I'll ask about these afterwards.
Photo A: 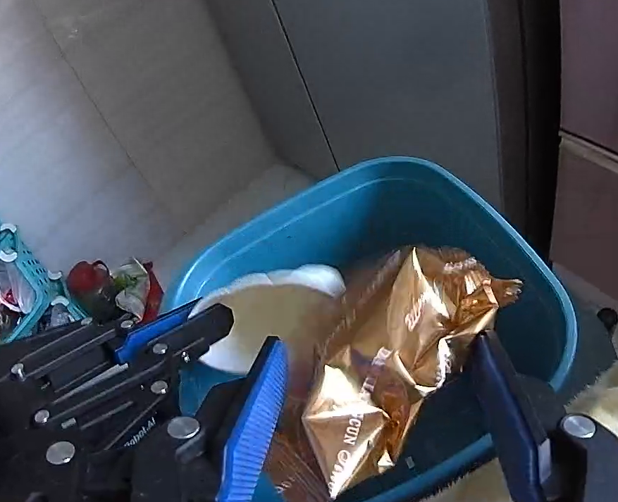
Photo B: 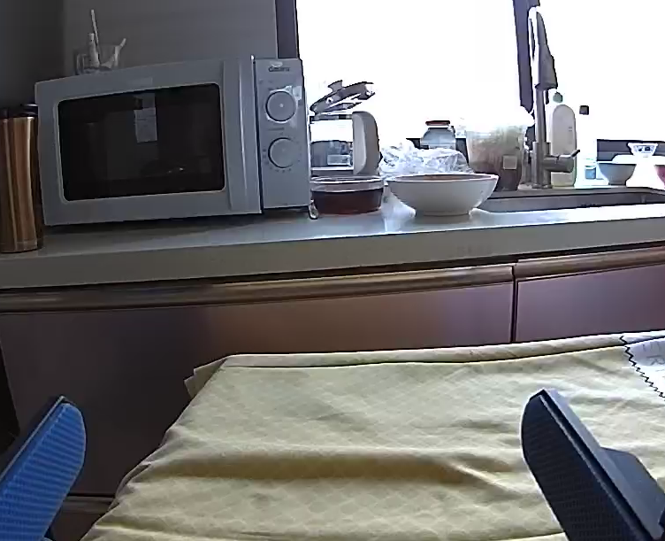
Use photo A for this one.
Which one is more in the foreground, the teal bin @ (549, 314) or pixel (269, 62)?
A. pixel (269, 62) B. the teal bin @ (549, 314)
B
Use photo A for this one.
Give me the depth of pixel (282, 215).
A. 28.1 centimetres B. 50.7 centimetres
A
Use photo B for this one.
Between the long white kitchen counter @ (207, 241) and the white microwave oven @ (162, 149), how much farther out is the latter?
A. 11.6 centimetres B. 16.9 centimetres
A
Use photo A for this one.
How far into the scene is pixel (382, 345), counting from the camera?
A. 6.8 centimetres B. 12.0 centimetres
B
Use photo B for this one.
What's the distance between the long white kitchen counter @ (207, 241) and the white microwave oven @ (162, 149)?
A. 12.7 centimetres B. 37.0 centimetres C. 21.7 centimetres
C
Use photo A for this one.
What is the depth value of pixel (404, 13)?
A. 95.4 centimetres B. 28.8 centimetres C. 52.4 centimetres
C
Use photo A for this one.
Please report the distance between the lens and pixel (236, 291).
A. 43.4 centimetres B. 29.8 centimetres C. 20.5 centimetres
C
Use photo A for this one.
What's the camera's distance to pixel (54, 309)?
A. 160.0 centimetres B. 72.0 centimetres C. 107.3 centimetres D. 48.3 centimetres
C
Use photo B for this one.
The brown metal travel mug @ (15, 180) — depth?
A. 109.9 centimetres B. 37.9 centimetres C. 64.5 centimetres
C
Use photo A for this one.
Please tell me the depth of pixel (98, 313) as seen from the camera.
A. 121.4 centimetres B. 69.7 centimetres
A
